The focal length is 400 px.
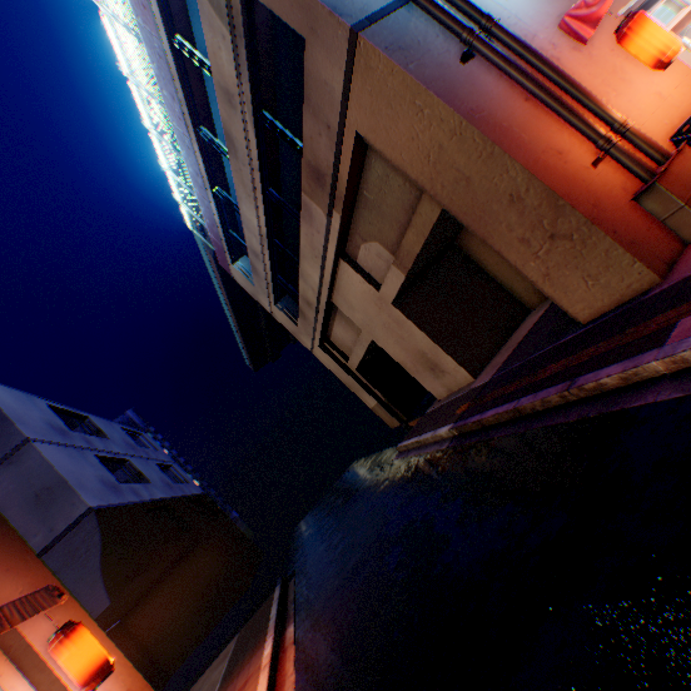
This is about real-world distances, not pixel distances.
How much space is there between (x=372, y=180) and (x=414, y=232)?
1541mm

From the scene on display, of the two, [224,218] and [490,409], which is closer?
[490,409]

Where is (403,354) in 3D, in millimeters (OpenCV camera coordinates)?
(2038, 321, 13730)

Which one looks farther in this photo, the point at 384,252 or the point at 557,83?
the point at 384,252

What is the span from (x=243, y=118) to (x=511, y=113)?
6.81 m

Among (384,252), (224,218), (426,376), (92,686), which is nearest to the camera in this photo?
(92,686)

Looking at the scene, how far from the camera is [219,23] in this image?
26.8 ft

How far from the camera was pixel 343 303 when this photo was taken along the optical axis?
1437 centimetres

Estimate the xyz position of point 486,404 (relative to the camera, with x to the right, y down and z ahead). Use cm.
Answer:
(288, 121, 804)

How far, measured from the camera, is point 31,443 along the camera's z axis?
42.4 ft

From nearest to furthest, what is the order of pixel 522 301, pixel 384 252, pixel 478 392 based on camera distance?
pixel 478 392 < pixel 384 252 < pixel 522 301

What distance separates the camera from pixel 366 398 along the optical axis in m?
20.0

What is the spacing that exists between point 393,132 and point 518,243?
286 cm

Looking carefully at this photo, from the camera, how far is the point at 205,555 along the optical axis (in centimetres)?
1908

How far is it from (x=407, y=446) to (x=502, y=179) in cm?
898

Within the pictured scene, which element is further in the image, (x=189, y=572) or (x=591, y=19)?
(x=189, y=572)

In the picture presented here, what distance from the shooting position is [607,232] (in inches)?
213

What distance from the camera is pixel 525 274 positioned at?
692 cm

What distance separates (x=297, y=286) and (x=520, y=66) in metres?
12.9

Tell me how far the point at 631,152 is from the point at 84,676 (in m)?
11.1

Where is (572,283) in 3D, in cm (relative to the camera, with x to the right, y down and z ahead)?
(368, -100, 632)

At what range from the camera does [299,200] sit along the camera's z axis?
40.2ft

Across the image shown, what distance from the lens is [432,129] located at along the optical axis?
624 cm
